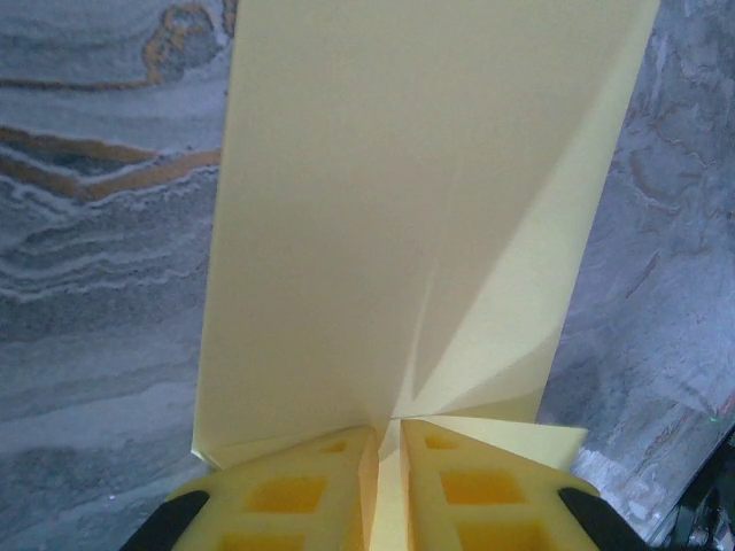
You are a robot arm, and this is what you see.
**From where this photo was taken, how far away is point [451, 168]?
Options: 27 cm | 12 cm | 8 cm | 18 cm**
8 cm

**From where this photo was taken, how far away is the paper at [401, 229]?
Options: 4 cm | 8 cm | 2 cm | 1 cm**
8 cm

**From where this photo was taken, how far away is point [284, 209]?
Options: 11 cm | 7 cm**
7 cm

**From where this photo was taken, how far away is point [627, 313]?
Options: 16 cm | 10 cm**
16 cm

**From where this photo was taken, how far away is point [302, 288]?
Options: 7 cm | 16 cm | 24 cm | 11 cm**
7 cm

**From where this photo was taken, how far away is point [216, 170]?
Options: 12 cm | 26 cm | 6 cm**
6 cm

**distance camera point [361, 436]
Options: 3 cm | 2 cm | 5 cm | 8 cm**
8 cm

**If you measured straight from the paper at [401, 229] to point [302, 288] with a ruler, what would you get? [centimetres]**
2 cm

